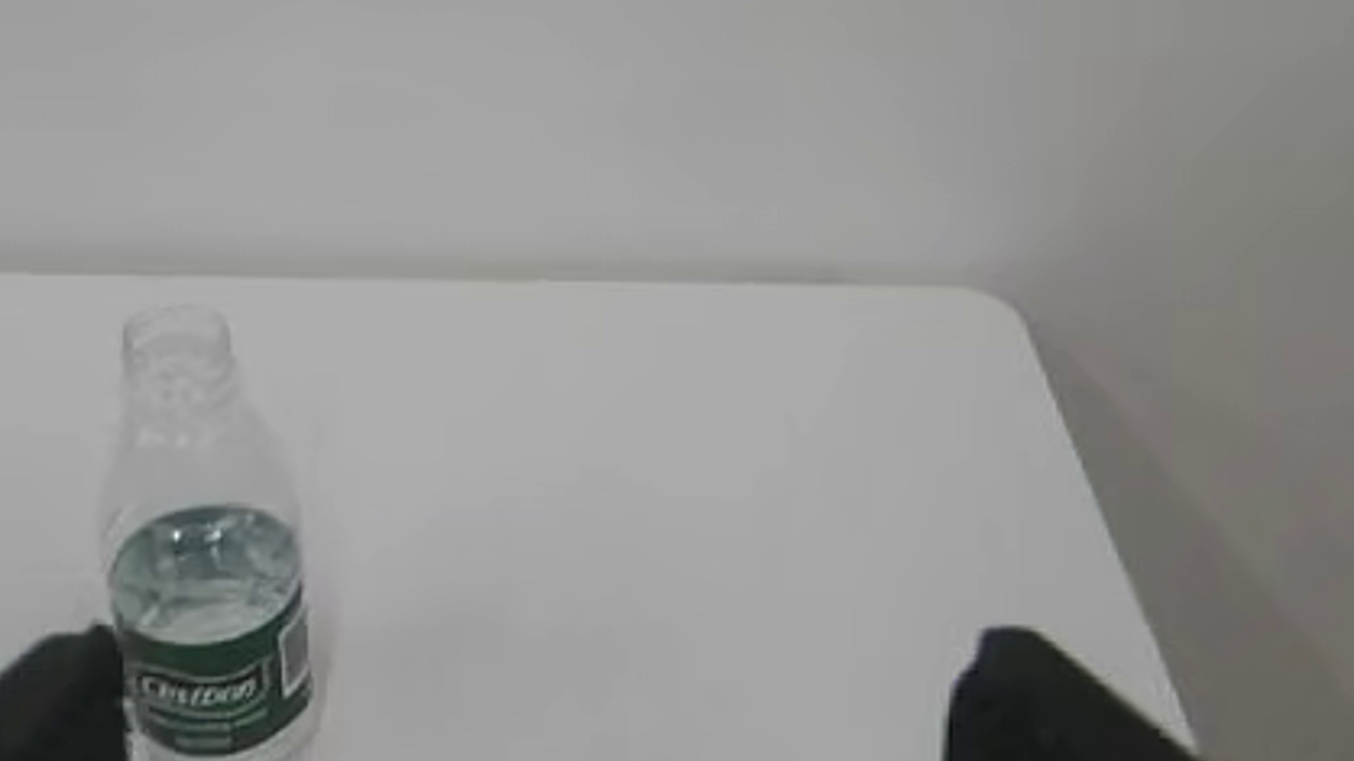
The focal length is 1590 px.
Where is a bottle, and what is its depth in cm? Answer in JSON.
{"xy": [202, 516], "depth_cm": 44.7}
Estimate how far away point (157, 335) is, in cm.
43.3
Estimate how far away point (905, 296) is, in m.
0.742
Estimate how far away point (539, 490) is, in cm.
63.1
